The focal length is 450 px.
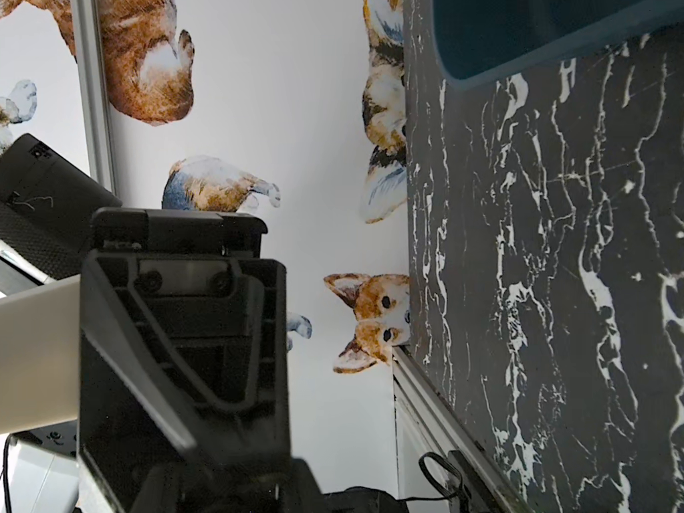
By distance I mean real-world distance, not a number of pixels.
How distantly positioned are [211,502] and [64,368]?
94mm

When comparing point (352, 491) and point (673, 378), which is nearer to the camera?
point (673, 378)

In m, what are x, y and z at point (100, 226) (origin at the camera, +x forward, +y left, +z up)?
(0.155, 0.092, 0.010)

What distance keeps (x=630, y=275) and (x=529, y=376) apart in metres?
0.12

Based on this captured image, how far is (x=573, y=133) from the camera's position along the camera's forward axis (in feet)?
0.99

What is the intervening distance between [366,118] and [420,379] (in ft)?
1.09

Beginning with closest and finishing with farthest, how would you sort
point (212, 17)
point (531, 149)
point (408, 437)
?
point (531, 149)
point (212, 17)
point (408, 437)

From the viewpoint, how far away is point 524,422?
38.7cm

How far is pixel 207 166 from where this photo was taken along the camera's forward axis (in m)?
0.62

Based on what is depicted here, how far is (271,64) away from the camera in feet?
2.02

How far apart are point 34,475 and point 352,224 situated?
0.49m

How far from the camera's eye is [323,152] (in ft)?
2.13

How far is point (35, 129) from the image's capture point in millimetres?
566

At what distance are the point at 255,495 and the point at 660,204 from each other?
237 mm

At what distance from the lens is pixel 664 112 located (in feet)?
0.80

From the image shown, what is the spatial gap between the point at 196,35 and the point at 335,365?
0.50 meters

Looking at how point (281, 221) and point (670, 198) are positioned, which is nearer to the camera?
point (670, 198)

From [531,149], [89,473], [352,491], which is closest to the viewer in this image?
[89,473]

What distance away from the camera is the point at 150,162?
60.9cm

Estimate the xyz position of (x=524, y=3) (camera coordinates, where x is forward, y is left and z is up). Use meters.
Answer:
(0.309, -0.109, 0.149)

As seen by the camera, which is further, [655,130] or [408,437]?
[408,437]

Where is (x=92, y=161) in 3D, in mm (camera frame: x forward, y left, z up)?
(574, 356, 126)

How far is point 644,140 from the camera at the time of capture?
0.839ft
